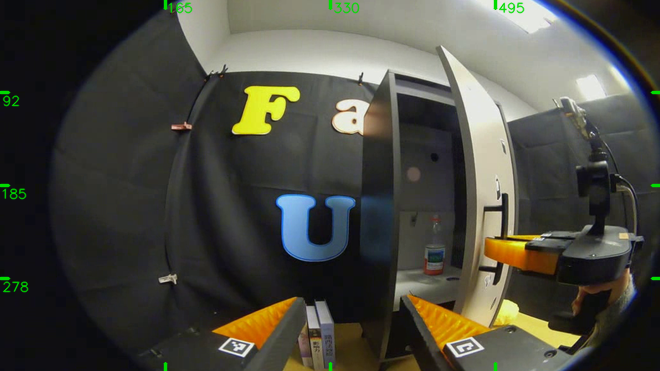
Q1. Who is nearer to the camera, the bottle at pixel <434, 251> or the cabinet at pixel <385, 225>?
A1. Of the two, the bottle at pixel <434, 251> and the cabinet at pixel <385, 225>, the one nearest the camera is the cabinet.

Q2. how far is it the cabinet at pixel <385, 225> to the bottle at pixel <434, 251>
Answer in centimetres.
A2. The segment joining the cabinet at pixel <385, 225> and the bottle at pixel <434, 251> has a length of 23 centimetres.

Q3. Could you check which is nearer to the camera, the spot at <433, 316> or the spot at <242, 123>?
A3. Measured from the camera, the closer of the spot at <433, 316> and the spot at <242, 123> is the spot at <433, 316>.

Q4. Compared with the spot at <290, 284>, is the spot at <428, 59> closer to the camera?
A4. no

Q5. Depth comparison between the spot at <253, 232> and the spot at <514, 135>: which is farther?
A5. Measured from the camera, the farther of the spot at <253, 232> and the spot at <514, 135> is the spot at <514, 135>.

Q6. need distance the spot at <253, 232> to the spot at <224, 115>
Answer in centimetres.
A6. Measured point to point, the spot at <253, 232> and the spot at <224, 115> are 62 centimetres apart.

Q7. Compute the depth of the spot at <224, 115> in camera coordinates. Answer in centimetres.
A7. Seen from the camera, the spot at <224, 115> lies at a depth of 83 centimetres.

